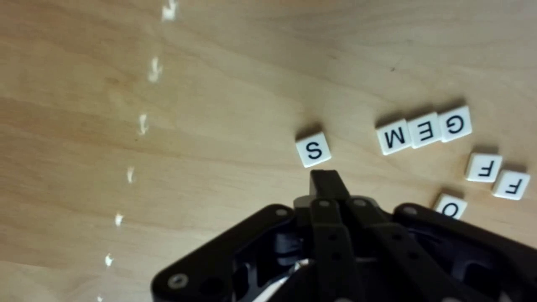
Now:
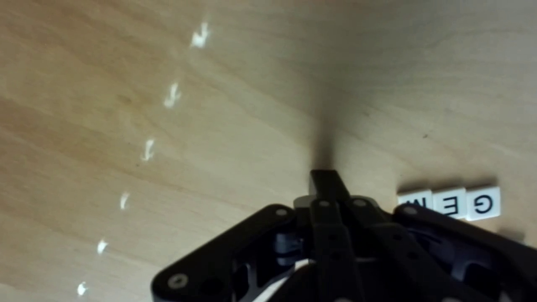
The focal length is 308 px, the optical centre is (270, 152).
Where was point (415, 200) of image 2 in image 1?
[392, 132]
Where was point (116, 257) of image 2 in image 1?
[133, 227]
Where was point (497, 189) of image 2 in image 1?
[466, 108]
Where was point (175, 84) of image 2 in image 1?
[155, 58]
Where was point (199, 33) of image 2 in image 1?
[168, 6]
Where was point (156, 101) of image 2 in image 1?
[141, 77]
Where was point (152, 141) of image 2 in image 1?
[144, 115]
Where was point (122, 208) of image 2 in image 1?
[130, 181]
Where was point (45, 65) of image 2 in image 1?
[34, 60]
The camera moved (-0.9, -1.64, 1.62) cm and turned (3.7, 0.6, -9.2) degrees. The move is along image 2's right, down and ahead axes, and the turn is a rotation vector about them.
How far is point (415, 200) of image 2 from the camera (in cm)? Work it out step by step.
Match in image 1: (392, 132)
Lens distortion: small
Corrected for the turn = (392, 132) rotated by (-3.7, -0.6, 9.2) degrees = (388, 171)
Shift in y = 171 − 200 = -29 px
Pixels from centre = 171 − 152 = 19 px
Depth = (focal length × move down − pixels from centre × move ahead) ÷ shift = (308 × (-1.64) − 19 × 1.62) ÷ (-29) = (-505.12 − 30.78) ÷ (-29) = -535.9 ÷ (-29) = 18.5 cm
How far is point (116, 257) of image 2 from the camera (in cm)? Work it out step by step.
Match in image 1: (133, 227)
Lens distortion: small
Corrected for the turn = (133, 227) rotated by (-3.7, -0.6, 9.2) degrees = (115, 225)
Shift in y = 225 − 257 = -32 px
Pixels from centre = 225 − 152 = 73 px
Depth = (focal length × move down − pixels from centre × move ahead) ÷ shift = (308 × (-1.64) − 73 × 1.62) ÷ (-32) = (-505.12 − 118.26) ÷ (-32) = -623.38 ÷ (-32) = 19.5 cm
